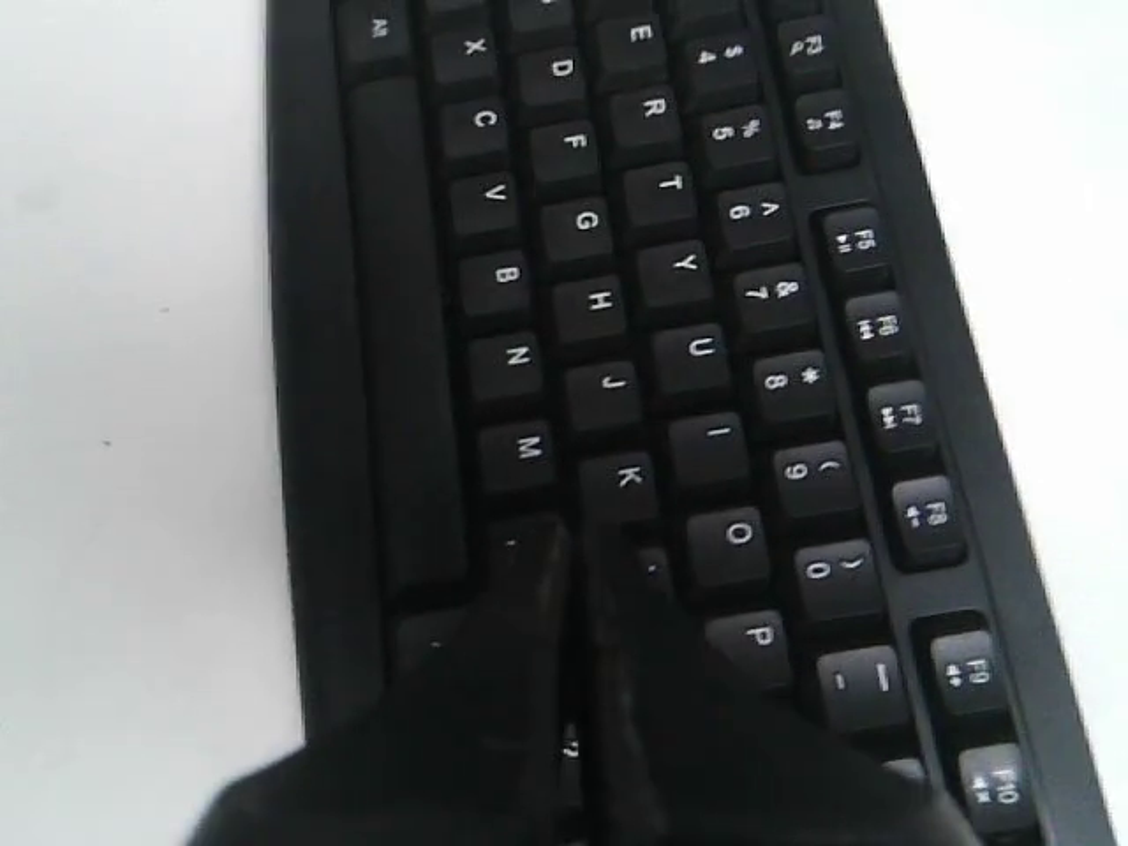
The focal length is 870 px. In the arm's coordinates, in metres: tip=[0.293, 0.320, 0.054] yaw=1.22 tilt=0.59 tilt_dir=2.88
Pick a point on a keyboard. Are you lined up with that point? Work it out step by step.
Keyboard: pixel (608, 259)
Going straight down, the gripper lands at: (580, 622)
Offset right in the image ≈ 0.005 m
Offset up in the image ≈ 0.075 m
Image right, in the arm's axes = (cos(yaw), sin(yaw)) = (cos(1.22), sin(1.22)) = (0.344, 0.939)
Image up, in the arm's axes = (-sin(yaw), cos(yaw)) = (-0.939, 0.344)
Move = offset right * image right + offset up * image up = 0.005 * (0.344, 0.939) + 0.075 * (-0.939, 0.344) = (-0.069, 0.030) m
Goal = tip + move = (0.293, 0.320) + (-0.069, 0.030) = (0.224, 0.350) m
Distance to move = sqrt((-0.069)^2 + 0.030^2) = 0.075 m
Lined up (within 0.02 m)? 0.075 >= 0.02, so no
